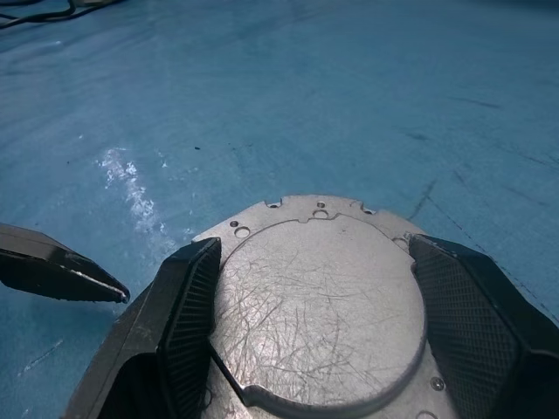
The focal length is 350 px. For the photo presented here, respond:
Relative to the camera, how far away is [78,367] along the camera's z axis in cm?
13.0

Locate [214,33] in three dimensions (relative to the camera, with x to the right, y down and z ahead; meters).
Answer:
(-0.076, -0.224, 0.430)

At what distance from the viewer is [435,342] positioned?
8.5 centimetres

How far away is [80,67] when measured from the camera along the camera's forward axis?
387 millimetres

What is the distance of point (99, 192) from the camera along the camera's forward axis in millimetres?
211

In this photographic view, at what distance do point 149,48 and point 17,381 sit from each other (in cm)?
38.9

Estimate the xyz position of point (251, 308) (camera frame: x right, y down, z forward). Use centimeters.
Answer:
(-0.6, 2.6, 9.1)

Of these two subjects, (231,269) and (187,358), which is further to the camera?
(231,269)

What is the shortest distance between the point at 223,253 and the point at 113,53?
40.5cm

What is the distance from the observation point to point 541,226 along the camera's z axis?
15.8cm

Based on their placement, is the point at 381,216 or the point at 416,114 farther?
the point at 416,114

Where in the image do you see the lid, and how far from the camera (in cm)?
(318, 301), 9.1 cm

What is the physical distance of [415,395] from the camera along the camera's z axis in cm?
7.8

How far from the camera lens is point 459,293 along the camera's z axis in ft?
0.252

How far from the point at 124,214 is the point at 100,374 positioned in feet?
0.478

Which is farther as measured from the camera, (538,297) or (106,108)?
(106,108)

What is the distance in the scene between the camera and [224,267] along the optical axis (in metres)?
0.104

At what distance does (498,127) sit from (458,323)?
0.193 meters
